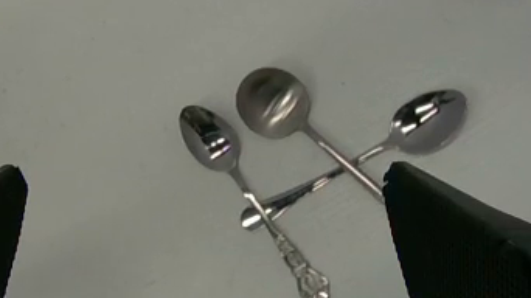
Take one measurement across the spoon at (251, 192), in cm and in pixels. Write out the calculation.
Real size ≈ 16.1 cm
Endpoints: (186, 107), (330, 295)
Apparent size = √((330 - 186)² + (295 - 107)²) = 237 px
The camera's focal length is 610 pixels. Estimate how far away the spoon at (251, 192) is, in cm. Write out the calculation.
Depth = focal length · real size / apparent size = 610 · 16.1 / 237 = 41.4 cm
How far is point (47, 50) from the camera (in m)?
0.53
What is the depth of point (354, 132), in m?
0.42
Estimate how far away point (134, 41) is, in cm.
49.8
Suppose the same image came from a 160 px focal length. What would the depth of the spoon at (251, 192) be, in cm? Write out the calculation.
Depth = focal length · real size / apparent size = 160 · 16.1 / 237 = 10.9 cm
